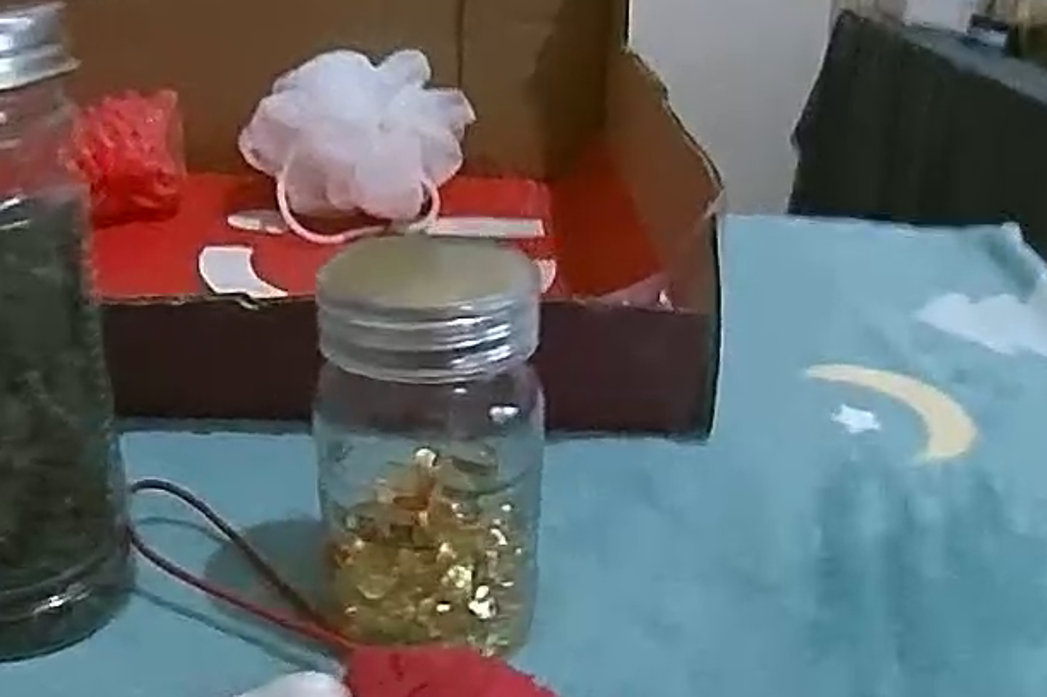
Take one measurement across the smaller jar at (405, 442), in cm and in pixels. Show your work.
True size ≈ 4.2 cm
Edges: (315, 440), (541, 446)
Apparent size = √((541 − 315)² + (446 − 440)²) = 226 px
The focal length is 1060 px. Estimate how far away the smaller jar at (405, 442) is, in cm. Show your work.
Depth = focal length × true size ÷ apparent size = 1060 × 4.2 ÷ 226 = 19.7 cm
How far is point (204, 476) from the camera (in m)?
0.271
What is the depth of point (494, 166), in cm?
50.4
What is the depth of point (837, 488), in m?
0.272
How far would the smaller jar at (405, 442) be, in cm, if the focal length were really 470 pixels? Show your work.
Depth = focal length × true size ÷ apparent size = 470 × 4.2 ÷ 226 = 8.7 cm
